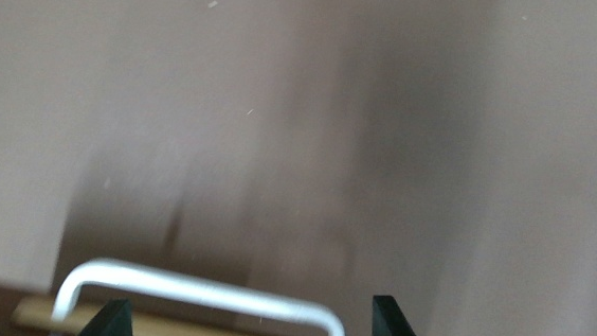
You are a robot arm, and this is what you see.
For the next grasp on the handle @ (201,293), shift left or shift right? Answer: left
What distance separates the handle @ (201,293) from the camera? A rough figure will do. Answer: 31 centimetres
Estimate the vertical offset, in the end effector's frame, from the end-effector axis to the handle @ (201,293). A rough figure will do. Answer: down 5 centimetres
